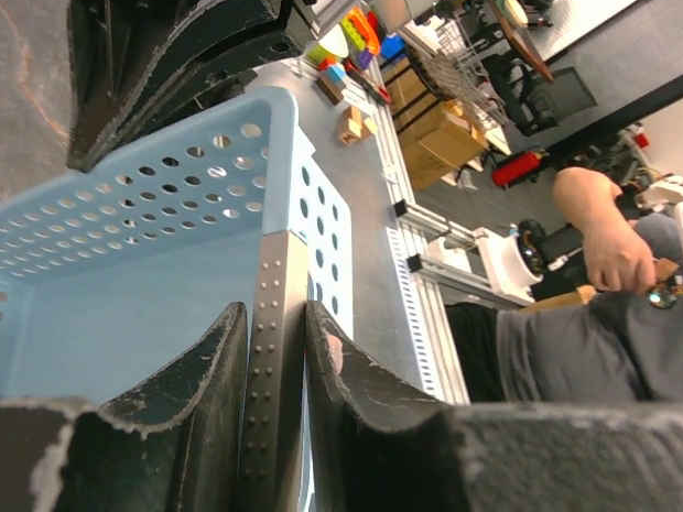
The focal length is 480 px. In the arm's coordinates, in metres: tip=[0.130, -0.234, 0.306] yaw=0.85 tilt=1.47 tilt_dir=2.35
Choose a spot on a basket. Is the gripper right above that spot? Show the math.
Basket: at (63, 291)
Where the gripper would land: (273, 308)
Gap right in the picture ≈ -0.025 m
Gap up in the picture ≈ 0.080 m
Picture right, in the arm's axes = (cos(yaw), sin(yaw)) = (cos(0.85), sin(0.85)) = (0.660, 0.751)
Picture up, in the arm's axes = (-sin(yaw), cos(yaw)) = (-0.751, 0.660)
Move = gap right × picture right + gap up × picture up = -0.025 × (0.660, 0.751) + 0.080 × (-0.751, 0.660) = (-0.077, 0.034) m
New position = tip + move = (0.130, -0.234) + (-0.077, 0.034) = (0.053, -0.200) m
Length of the move = √((-0.077)² + 0.034²) = 0.084 m
Lined up (within 0.02 m)? 0.084 ≥ 0.02, so no
